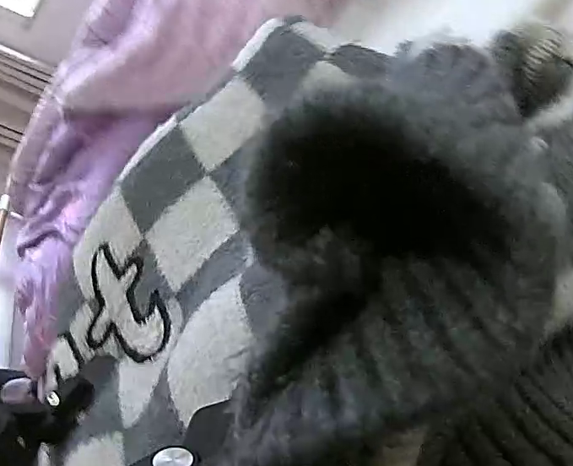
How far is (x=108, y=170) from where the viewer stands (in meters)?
0.954

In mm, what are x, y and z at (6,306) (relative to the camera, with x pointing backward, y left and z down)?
(-2275, 1387, 350)

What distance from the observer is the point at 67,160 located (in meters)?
1.216

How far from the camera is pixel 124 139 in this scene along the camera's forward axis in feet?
3.080

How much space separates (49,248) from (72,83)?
37.3 cm

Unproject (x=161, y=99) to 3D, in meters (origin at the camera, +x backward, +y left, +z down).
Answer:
(-0.864, 0.219, -0.230)

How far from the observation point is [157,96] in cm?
86.5

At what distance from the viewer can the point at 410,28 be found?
1.688 feet

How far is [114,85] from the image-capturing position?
916 millimetres

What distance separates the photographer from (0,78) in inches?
109.16

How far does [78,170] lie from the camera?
3.656 ft

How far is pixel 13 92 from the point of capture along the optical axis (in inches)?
112.34

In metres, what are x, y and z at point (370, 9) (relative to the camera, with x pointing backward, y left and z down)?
(-0.597, -0.098, -0.277)

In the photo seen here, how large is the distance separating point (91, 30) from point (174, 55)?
727mm
